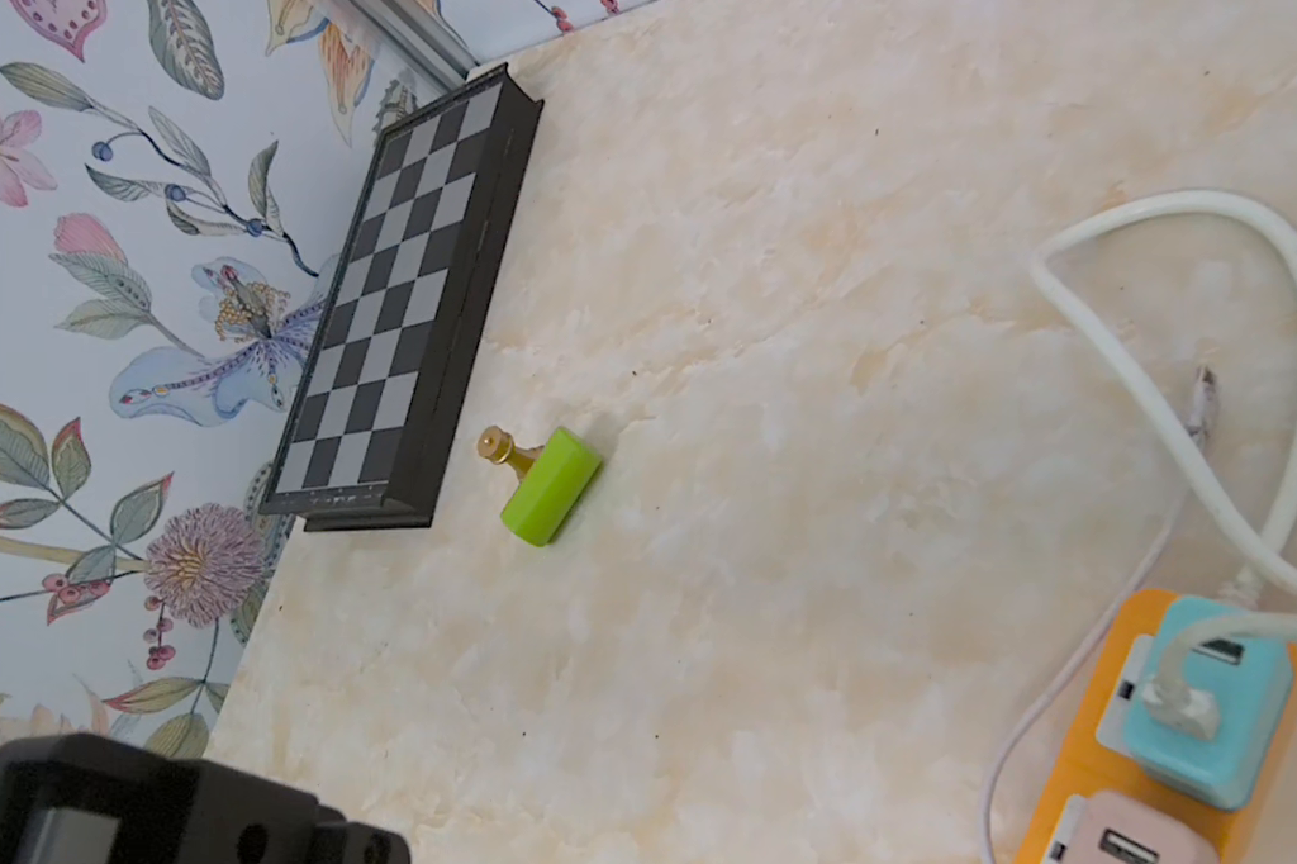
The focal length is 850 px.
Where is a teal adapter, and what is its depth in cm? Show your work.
Position in the image: (1205, 756)
Edge pixels: (1175, 787), (1232, 640)
Span in pixels = √((1232 − 1175)² + (787 − 640)²) = 158 px
Real span ≈ 3.6 cm
Depth = focal length × real span / span in pixels = 850 × 3.6 / 158 = 19.4 cm
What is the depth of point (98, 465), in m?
0.613
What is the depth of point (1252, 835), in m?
0.249
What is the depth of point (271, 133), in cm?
67.4
